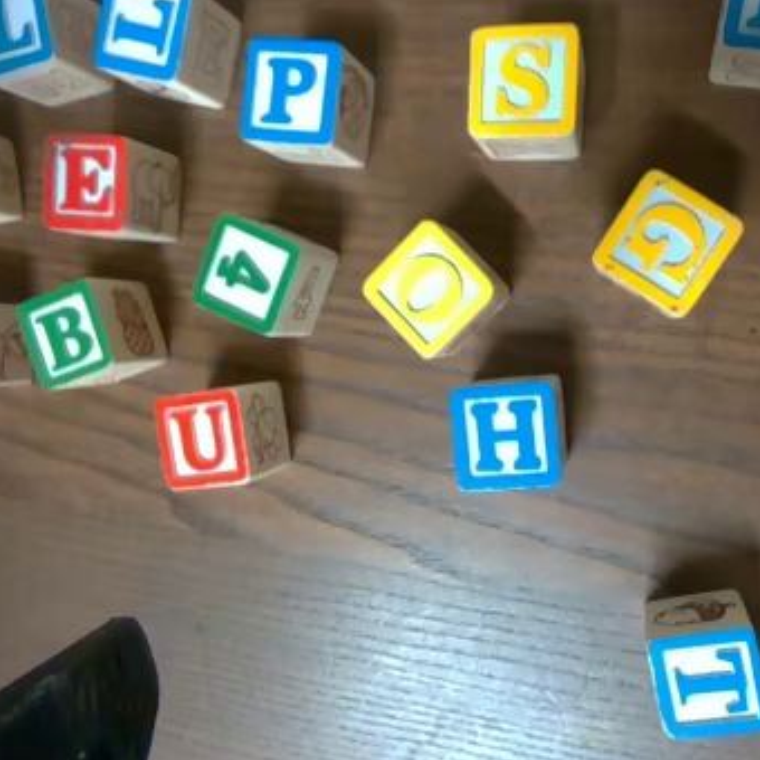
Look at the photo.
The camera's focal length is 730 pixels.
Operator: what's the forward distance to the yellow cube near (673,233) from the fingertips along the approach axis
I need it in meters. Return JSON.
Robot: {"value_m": 0.12}
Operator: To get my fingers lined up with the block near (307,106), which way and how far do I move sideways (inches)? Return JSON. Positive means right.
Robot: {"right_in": -2}
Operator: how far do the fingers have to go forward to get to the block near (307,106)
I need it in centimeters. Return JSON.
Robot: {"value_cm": 16}
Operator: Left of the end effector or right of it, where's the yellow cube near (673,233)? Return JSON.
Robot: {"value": "right"}
